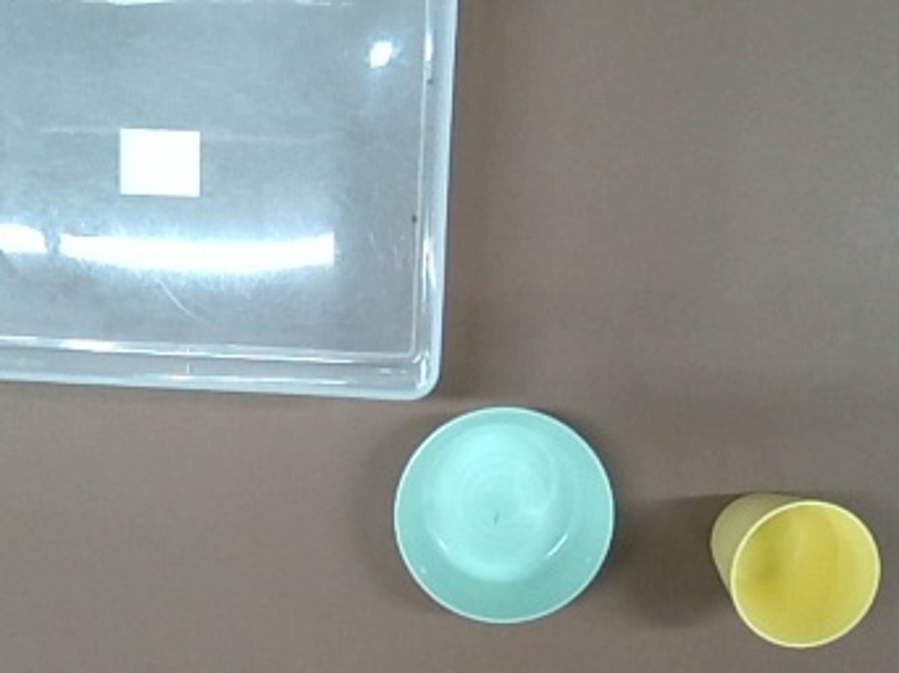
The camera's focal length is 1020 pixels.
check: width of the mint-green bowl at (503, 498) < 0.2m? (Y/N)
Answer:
Y
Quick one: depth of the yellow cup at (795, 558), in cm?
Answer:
58.1cm
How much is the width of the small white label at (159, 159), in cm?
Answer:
4.4cm
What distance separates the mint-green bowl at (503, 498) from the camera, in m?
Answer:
0.598m
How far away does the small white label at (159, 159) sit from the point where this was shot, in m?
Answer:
0.570m
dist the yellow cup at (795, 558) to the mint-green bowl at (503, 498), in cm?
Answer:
17.0cm
